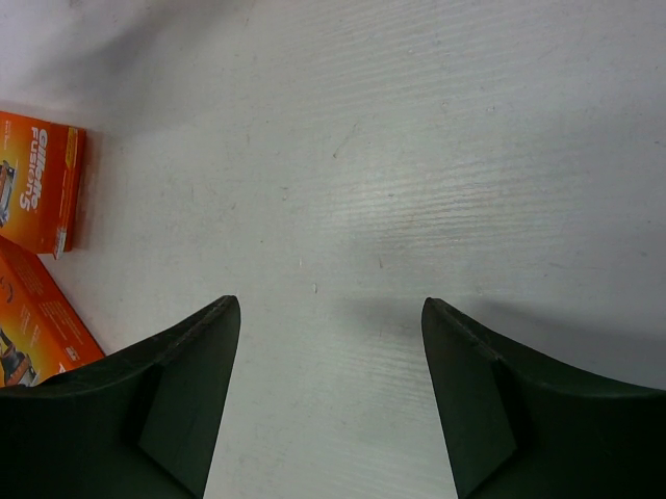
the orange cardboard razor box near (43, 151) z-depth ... 11.7 inches
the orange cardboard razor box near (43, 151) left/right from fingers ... 8.2 inches left
